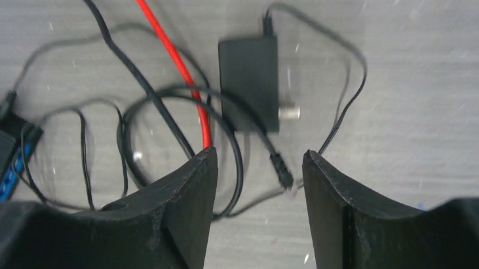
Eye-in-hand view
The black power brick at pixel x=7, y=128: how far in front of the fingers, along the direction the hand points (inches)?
Close to 2.6 in.
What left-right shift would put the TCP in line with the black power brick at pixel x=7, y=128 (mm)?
213 mm left, roughly.
